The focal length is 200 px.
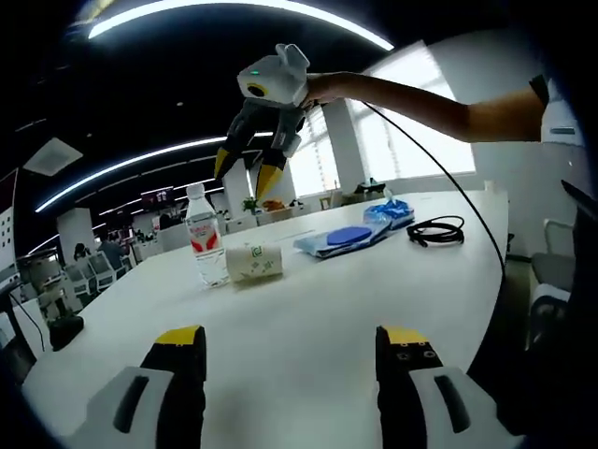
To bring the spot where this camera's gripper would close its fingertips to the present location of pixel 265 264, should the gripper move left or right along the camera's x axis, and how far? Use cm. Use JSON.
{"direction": "left", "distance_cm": 4.4}

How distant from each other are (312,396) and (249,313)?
140 mm

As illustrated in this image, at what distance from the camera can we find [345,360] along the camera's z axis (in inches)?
4.82

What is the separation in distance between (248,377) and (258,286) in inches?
7.19

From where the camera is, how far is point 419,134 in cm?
195.1

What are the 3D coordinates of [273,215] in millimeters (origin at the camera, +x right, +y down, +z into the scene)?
(-435, -397, 3774)

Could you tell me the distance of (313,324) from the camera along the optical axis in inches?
7.03

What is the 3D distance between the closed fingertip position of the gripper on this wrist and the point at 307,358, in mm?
47

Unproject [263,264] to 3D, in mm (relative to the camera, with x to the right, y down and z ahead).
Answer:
(-49, 43, 300)

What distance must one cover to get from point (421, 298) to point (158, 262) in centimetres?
91.6

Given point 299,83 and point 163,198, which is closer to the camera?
point 299,83

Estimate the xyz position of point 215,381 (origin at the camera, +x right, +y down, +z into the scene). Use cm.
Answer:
(-6.3, 11.3, 11.5)

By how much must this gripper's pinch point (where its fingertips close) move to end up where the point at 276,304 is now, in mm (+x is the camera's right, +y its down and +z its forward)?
(-22, 33, 109)

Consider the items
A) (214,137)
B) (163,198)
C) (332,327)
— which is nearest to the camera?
(332,327)

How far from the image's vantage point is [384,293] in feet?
0.660

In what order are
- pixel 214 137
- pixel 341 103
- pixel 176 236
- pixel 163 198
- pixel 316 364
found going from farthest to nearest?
pixel 214 137 > pixel 163 198 > pixel 341 103 > pixel 176 236 > pixel 316 364

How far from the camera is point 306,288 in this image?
260 millimetres

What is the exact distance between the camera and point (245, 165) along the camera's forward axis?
17.420 feet

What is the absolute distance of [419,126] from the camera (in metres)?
1.902

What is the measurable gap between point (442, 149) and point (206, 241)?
2.603 metres

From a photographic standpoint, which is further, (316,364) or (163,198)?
(163,198)

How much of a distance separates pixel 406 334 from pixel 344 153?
12.046 ft

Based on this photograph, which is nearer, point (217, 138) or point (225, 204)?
point (217, 138)

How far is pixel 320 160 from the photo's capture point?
4.049m

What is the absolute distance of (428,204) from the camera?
0.755 m

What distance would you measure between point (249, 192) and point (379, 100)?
544.9 centimetres

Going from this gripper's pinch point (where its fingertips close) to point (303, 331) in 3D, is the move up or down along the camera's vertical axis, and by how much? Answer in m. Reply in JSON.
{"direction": "down", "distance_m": 0.038}
